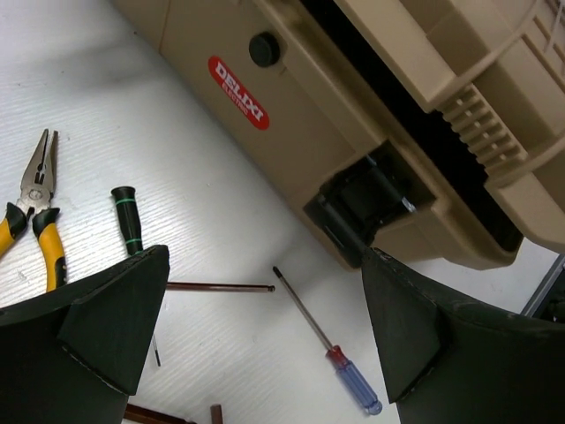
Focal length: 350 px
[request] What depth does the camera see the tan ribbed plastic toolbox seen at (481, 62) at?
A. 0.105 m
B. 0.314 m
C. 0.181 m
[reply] C
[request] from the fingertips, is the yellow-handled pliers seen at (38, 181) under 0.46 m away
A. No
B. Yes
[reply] B
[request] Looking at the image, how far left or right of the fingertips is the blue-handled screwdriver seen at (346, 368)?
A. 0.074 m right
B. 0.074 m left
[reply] A
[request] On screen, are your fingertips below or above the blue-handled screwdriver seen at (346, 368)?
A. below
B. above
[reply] B
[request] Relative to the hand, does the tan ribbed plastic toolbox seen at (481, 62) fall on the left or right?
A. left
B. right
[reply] B
